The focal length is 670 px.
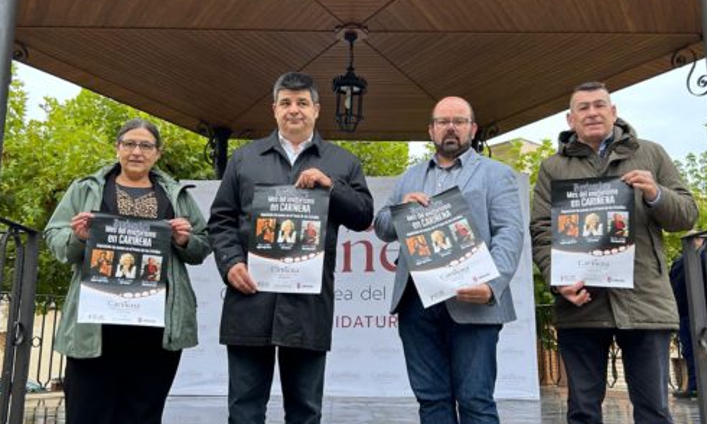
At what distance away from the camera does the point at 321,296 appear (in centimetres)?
287

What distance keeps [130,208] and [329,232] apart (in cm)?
95

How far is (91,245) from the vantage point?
114 inches

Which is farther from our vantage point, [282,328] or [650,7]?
[650,7]

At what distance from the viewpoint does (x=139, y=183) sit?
324 centimetres

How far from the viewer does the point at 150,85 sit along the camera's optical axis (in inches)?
272

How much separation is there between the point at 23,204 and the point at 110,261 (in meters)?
10.7

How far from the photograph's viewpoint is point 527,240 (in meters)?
6.05

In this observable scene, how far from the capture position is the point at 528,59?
6.22 metres

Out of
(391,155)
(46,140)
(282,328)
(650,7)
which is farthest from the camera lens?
(391,155)

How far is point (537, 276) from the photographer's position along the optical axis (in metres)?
12.5

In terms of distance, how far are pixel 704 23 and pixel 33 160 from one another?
12.6 metres

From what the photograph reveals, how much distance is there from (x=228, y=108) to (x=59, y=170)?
270 inches

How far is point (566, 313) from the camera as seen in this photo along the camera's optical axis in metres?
3.07

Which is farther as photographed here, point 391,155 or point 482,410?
point 391,155

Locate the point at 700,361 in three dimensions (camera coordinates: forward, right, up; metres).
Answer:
(3.81, 1.95, -0.84)

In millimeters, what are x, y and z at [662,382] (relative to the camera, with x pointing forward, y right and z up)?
(2938, 1340, -740)

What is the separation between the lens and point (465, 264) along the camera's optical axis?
9.31ft

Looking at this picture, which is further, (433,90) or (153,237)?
(433,90)

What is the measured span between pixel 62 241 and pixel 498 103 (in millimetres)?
5469

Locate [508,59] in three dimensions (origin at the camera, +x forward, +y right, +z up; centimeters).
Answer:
(622, 143, 140)

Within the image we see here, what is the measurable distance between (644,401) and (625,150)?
1.13 meters

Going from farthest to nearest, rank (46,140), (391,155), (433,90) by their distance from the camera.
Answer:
(391,155) → (46,140) → (433,90)
